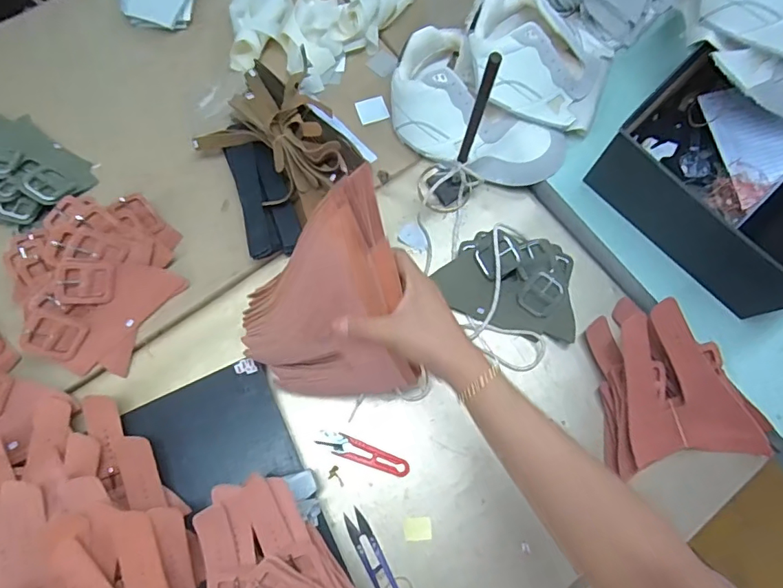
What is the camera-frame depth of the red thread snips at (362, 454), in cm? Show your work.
Edges: (316, 436), (409, 470)
Real size across the view: about 10.8 cm
Size in pixels = sqrt((409 - 316)^2 + (470 - 436)^2) = 99 px
Focal length: about 490 px
Distance from the camera = focal length * real size / size in pixels = 490 * 10.8 / 99 = 53.5 cm
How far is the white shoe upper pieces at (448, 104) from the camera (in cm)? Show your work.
Edges: (411, 34), (550, 177)
Real size across the view: about 25.3 cm
Size in pixels = sqrt((550 - 411)^2 + (177 - 34)^2) = 199 px
Distance from the camera = focal length * real size / size in pixels = 490 * 25.3 / 199 = 62.3 cm
